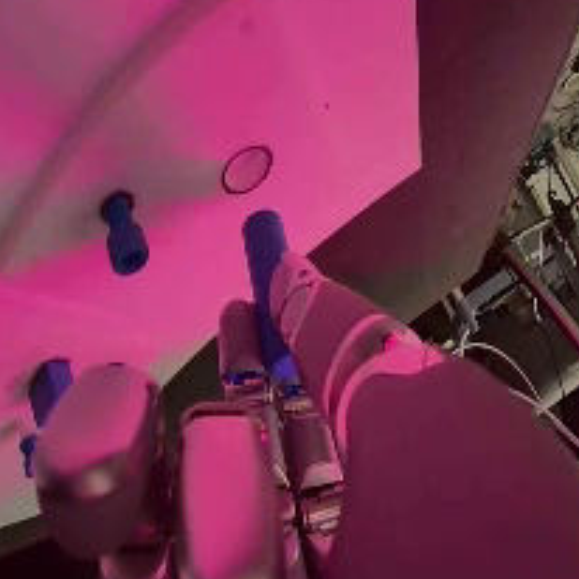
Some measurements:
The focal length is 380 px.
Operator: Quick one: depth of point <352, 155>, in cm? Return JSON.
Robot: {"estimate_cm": 19.1}
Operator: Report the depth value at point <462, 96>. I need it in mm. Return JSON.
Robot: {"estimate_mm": 196}
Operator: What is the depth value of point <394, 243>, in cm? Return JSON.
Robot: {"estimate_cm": 32.5}
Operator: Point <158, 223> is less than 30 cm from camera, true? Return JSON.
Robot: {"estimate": true}
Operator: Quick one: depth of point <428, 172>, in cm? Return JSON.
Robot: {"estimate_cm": 25.1}
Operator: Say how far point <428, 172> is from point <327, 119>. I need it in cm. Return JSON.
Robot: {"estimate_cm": 12.0}
